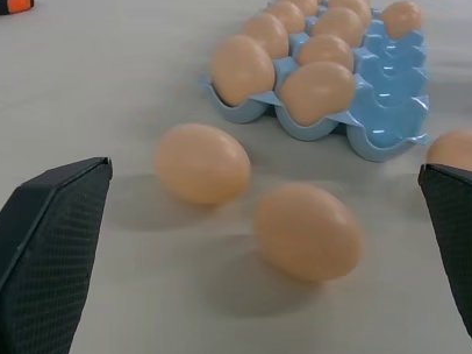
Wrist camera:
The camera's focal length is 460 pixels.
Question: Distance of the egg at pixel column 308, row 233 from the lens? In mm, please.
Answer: Somewhere near 174 mm.

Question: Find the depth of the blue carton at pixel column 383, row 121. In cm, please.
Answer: About 27.7 cm.

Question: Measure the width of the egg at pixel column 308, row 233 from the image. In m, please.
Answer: Looks like 0.042 m.

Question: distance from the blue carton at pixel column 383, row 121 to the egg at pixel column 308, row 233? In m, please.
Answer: My estimate is 0.129 m.

